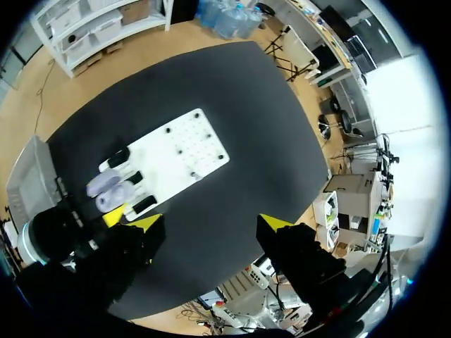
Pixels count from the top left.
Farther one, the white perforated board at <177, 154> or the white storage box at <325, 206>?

The white storage box

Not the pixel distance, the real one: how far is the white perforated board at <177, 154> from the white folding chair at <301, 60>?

Around 54.2 inches

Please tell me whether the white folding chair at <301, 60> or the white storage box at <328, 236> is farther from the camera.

The white storage box

